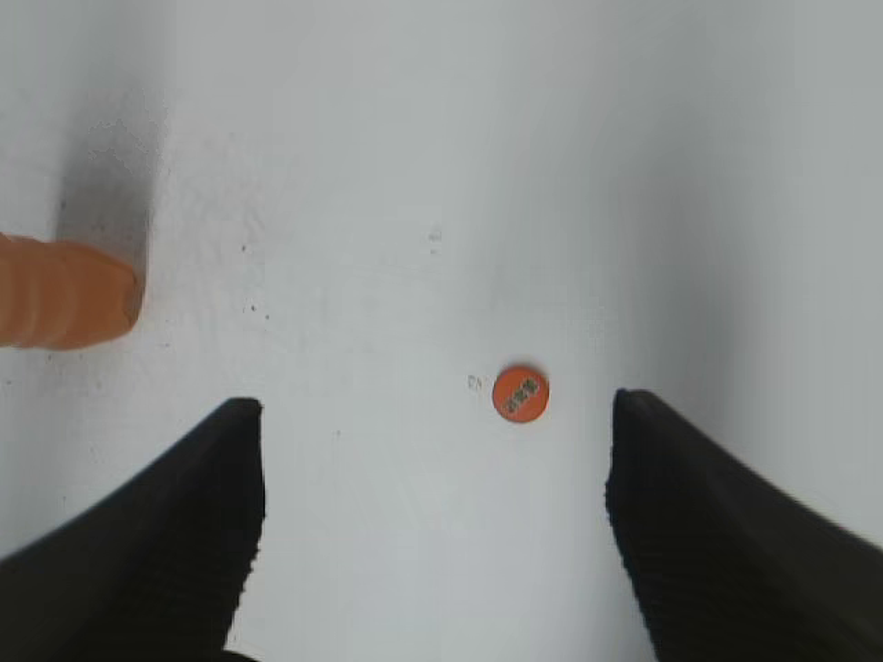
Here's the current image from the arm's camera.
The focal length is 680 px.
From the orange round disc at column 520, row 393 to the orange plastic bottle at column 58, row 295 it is 22.9 centimeters.
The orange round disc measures 2.8 centimeters across.
